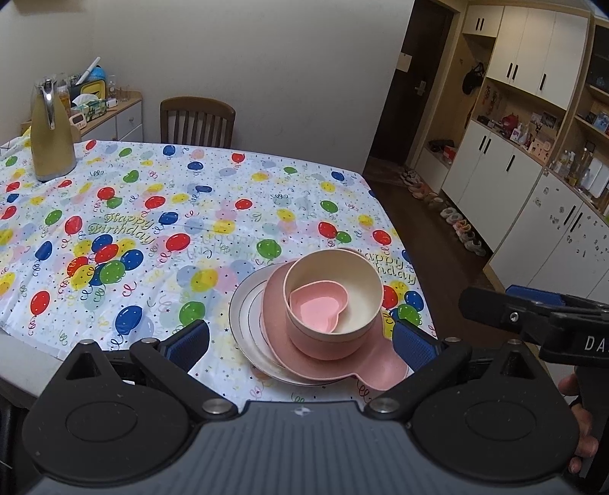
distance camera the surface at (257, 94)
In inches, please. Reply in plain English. In camera coordinates, the surface at (257, 94) has a depth of 48.5 inches.
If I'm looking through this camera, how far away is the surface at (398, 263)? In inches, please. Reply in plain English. The surface at (398, 263) sits 21.4 inches from the camera.
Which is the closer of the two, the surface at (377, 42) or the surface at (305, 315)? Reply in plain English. Of the surface at (377, 42) and the surface at (305, 315), the one in front from the camera's view is the surface at (305, 315).
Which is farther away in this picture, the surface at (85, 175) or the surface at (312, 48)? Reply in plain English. Looking at the surface at (85, 175) and the surface at (312, 48), the one further back is the surface at (312, 48).
